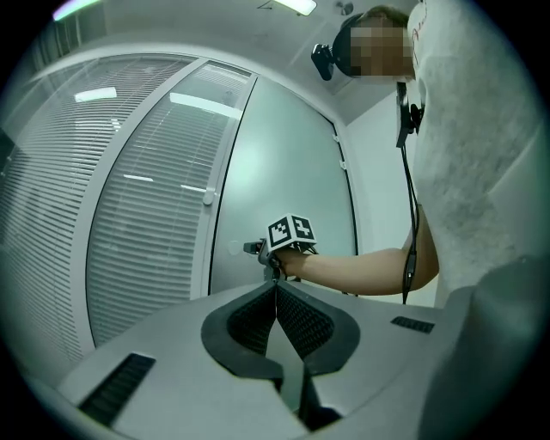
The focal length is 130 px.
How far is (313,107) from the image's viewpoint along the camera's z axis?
93.7 centimetres

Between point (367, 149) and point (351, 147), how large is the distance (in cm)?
15.9

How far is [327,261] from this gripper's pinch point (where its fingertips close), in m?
0.148

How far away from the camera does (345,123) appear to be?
3.951 ft

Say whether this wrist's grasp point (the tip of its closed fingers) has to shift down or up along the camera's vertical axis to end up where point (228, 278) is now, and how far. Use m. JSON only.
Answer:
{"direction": "down", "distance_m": 0.137}

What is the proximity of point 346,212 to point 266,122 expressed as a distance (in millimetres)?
725

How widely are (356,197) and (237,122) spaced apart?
88.8 centimetres

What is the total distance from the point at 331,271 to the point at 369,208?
3.260 feet

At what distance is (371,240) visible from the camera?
0.852 meters

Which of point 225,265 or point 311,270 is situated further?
point 225,265

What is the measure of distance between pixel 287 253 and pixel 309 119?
3.483 ft

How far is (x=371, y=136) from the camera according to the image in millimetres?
942

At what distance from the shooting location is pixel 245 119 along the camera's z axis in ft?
1.786

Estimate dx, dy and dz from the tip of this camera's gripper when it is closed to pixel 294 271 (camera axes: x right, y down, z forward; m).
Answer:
(0.031, 0.054, 0.140)

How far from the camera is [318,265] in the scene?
0.228 m

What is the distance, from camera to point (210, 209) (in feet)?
1.296

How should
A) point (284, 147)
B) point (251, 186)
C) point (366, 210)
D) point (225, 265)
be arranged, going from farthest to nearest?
point (366, 210)
point (284, 147)
point (251, 186)
point (225, 265)

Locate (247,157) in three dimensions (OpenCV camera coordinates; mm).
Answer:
(-113, -256, 504)

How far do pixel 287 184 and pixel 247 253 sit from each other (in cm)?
34.9

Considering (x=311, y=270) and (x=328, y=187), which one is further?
(x=328, y=187)

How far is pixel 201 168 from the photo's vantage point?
0.419 metres

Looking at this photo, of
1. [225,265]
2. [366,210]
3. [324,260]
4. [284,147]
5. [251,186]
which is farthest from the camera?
[366,210]

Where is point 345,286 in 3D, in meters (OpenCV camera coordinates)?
(0.129, 0.123, 0.203)

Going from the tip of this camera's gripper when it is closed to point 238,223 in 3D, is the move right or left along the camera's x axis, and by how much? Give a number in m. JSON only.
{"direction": "left", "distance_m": 0.133}

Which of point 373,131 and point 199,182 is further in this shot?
point 373,131

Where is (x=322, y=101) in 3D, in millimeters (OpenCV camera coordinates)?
(514, -1273, 1071)

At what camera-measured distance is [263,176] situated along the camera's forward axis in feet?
1.707
